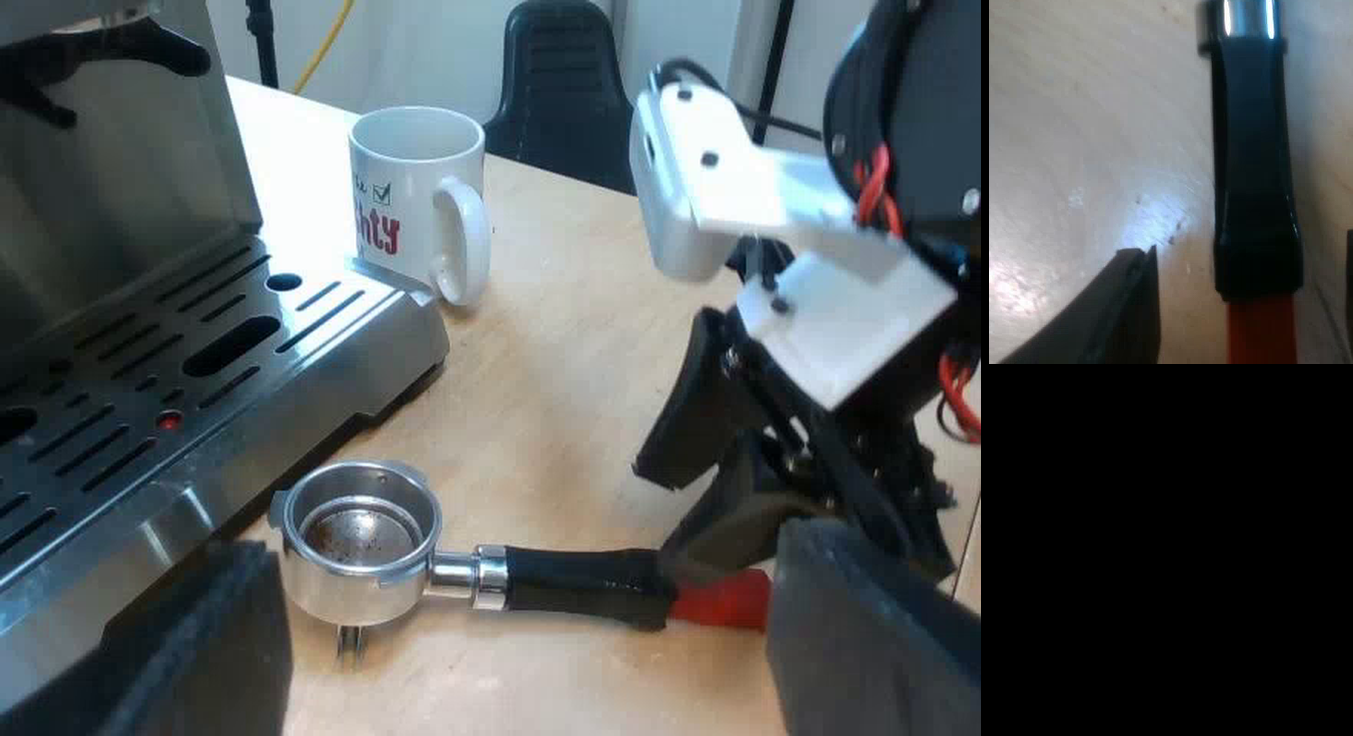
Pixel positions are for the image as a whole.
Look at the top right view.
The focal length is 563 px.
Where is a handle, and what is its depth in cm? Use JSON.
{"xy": [1252, 160], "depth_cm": 15.6}
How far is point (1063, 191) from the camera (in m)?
0.183
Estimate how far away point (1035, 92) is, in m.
0.185
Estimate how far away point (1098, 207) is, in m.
0.183
